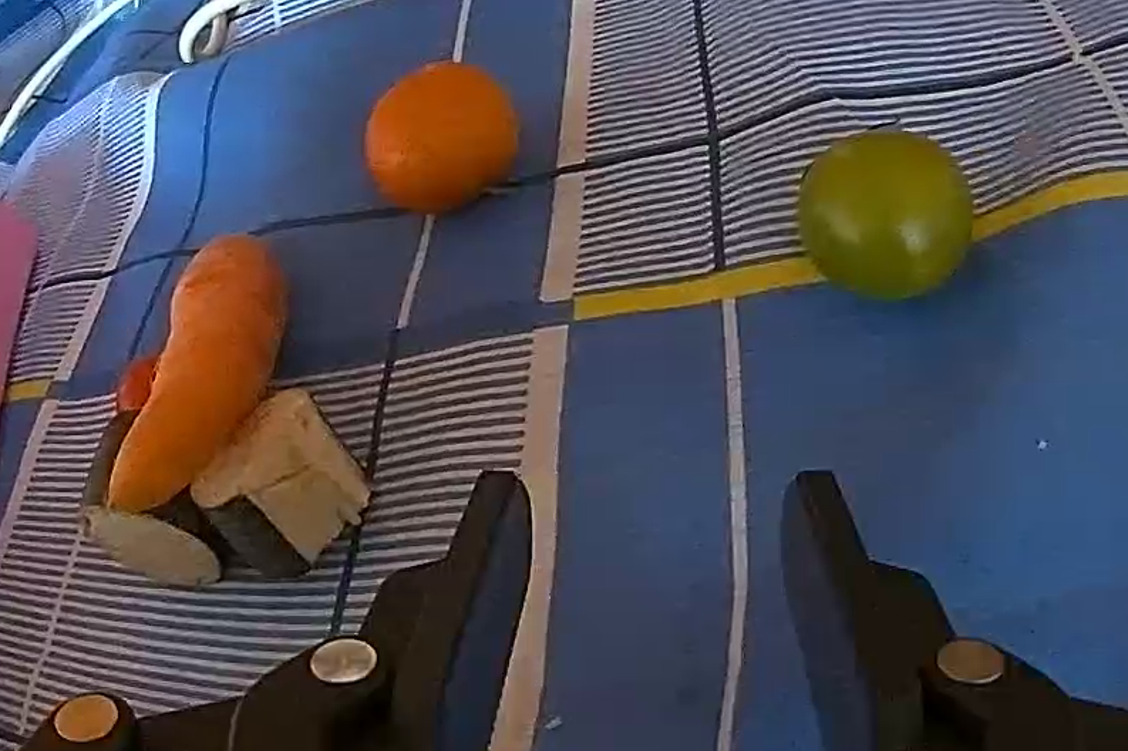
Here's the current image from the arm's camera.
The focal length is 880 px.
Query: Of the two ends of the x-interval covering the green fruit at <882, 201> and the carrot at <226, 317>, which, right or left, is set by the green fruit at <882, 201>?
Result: Right
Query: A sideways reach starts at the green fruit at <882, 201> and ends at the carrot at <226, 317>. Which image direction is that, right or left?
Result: Left
